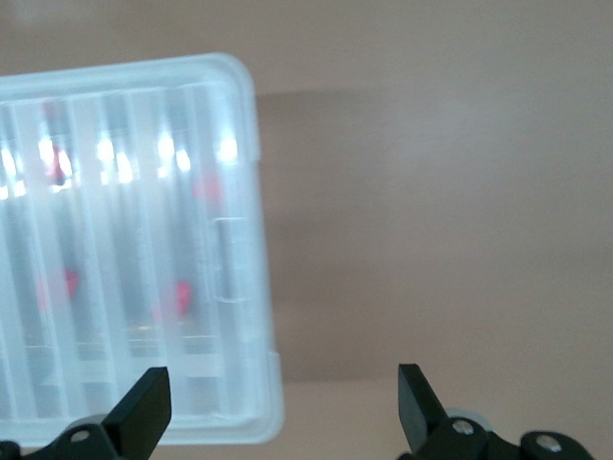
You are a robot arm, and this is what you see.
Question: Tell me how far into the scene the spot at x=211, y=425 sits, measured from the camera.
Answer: 0.393 m

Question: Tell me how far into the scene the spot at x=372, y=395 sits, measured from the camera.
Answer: 0.584 m

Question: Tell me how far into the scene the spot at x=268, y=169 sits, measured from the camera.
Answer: 0.551 m

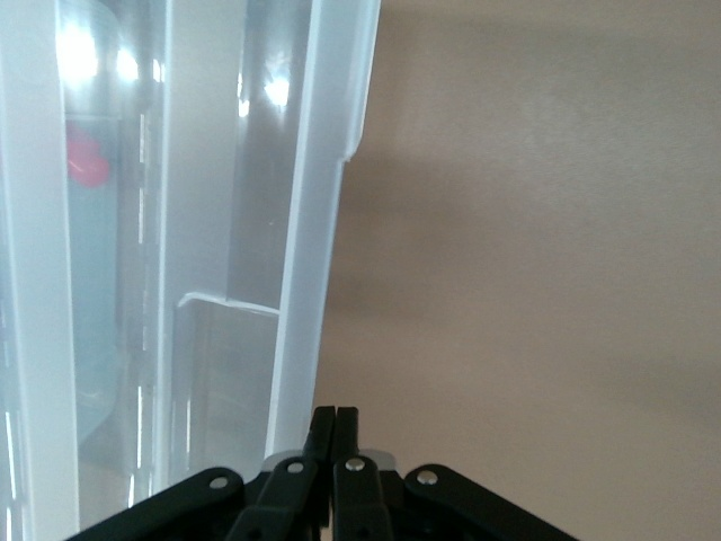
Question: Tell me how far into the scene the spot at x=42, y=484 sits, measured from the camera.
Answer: 0.188 m

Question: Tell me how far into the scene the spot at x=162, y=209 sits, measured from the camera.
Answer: 0.279 m

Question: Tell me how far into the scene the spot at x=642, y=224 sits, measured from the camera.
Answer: 0.276 m

